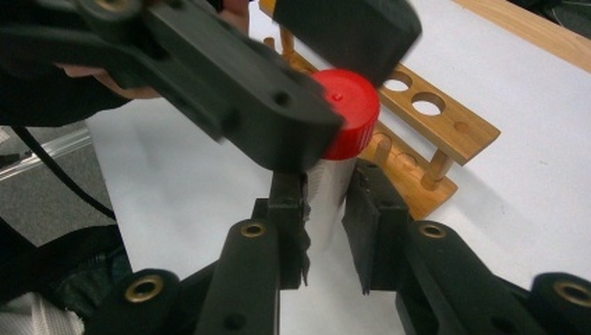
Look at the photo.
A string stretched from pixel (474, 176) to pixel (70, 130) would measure 1.427 metres.
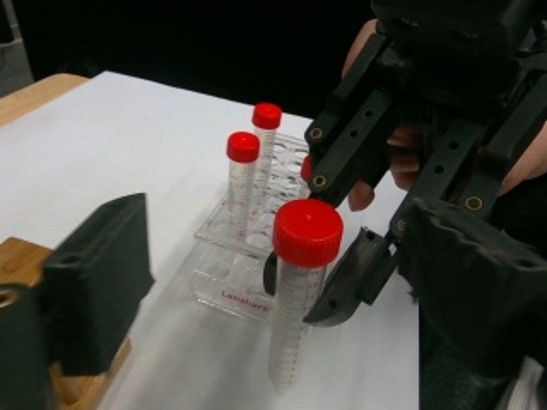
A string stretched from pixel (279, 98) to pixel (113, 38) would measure 0.656 metres.
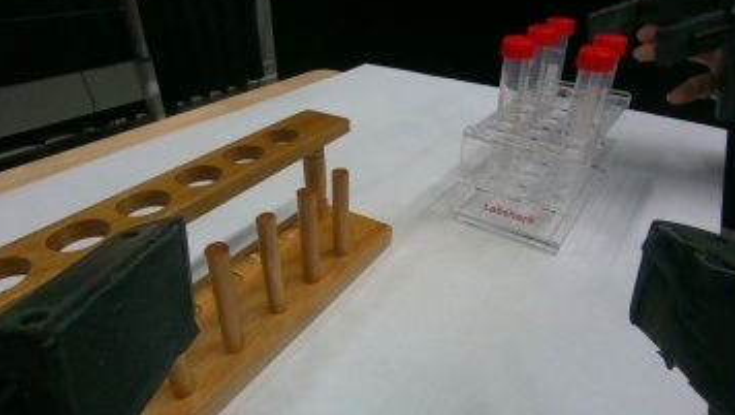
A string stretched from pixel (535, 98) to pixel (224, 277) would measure 0.265 metres.
